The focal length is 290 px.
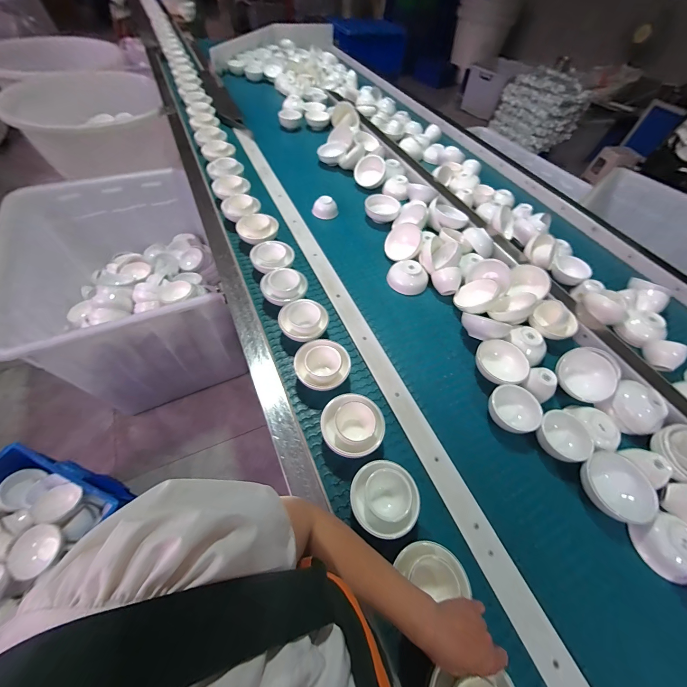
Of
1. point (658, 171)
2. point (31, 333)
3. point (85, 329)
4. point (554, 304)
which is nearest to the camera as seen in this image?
point (554, 304)

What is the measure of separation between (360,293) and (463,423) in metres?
0.414

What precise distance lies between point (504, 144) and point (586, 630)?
2.351 meters

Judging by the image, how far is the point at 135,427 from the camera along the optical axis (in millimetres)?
1366

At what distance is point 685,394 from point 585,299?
0.977 ft

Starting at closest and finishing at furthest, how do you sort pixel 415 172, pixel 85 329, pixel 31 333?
1. pixel 85 329
2. pixel 415 172
3. pixel 31 333

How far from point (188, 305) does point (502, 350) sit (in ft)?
3.130

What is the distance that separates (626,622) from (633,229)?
7.048ft

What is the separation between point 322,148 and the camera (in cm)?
115.9

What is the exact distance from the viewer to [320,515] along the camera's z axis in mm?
364

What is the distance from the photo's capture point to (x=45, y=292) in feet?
4.317

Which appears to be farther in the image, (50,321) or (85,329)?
(50,321)

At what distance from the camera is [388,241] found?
35.30 inches

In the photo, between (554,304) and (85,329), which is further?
(85,329)

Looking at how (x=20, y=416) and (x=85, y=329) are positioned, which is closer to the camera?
(x=85, y=329)

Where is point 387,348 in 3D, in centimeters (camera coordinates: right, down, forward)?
(10.8, 1.3, 71.7)

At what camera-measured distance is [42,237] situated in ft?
4.086

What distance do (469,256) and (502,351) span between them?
0.322 metres

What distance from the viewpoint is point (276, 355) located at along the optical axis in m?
0.680

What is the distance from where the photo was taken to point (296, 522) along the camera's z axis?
0.335 m

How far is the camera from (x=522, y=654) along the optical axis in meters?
0.433

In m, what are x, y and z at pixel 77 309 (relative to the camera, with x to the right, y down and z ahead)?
(-0.960, -0.124, 1.061)

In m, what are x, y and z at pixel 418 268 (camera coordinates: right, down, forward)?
(0.205, -0.205, 0.808)
